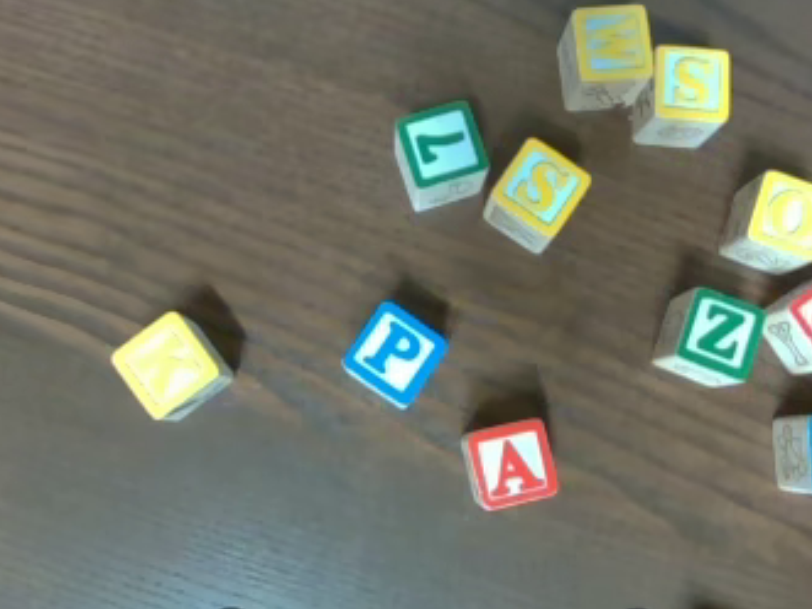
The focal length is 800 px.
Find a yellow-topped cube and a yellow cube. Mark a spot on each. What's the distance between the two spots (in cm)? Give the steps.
Yellow-topped cube: at (607, 50), depth ≈ 31.5 cm
Yellow cube: at (170, 364), depth ≈ 29.8 cm
Offset across the image ≈ 20.9 cm
Depth offset = 31.5 - 29.8 = 1.7 cm
Distance = sqrt(offset across the image^2 + depth offset^2) = sqrt(20.9^2 + 1.7^2) = 21.0 cm
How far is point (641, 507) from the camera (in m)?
0.331
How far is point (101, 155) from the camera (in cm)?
33.3
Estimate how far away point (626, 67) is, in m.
0.315
